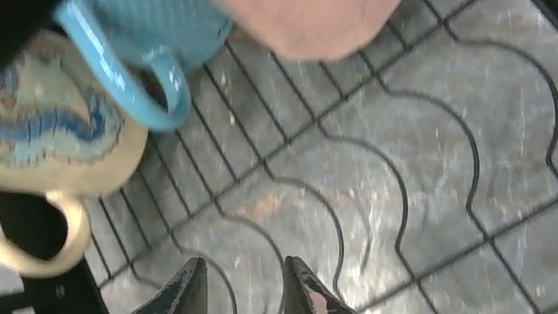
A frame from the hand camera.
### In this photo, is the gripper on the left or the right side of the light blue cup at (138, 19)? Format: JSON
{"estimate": "right"}

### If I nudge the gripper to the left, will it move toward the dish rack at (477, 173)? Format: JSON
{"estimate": false}

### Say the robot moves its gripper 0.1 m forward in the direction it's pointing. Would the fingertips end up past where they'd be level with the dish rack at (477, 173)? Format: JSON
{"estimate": true}

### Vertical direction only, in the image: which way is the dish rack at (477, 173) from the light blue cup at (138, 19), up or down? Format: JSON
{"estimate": "down"}

